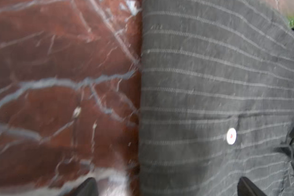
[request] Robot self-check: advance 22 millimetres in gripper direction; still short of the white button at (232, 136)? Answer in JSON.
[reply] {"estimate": true}
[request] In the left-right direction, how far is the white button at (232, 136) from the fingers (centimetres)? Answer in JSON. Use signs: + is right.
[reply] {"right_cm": 5.3}
